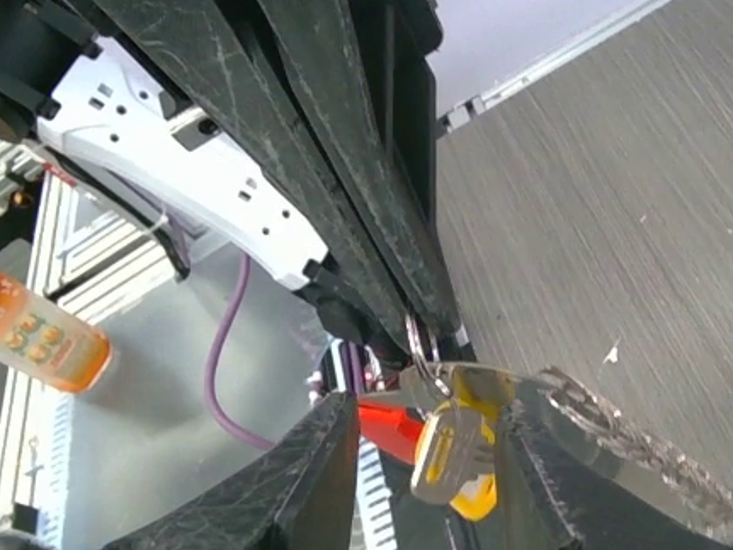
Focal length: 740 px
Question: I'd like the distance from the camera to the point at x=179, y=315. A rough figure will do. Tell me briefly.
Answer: 33 in from the camera.

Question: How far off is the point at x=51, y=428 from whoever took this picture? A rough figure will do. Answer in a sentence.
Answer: That's 34 in.

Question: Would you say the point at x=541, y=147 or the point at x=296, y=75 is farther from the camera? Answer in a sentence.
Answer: The point at x=541, y=147 is the more distant one.

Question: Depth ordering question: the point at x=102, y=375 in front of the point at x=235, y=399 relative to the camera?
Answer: No

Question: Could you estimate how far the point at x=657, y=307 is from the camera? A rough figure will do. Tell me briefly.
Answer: 21 in.

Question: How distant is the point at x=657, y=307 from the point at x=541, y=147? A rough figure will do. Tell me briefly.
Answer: Approximately 8 in.

